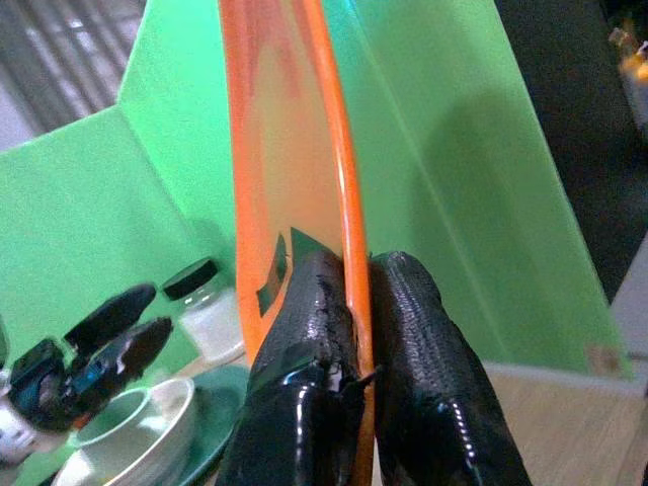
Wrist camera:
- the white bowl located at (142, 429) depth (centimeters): 41.0
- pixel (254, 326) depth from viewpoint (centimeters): 22.0
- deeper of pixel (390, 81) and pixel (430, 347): pixel (390, 81)
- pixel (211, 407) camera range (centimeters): 46.7
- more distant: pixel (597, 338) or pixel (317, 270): pixel (597, 338)
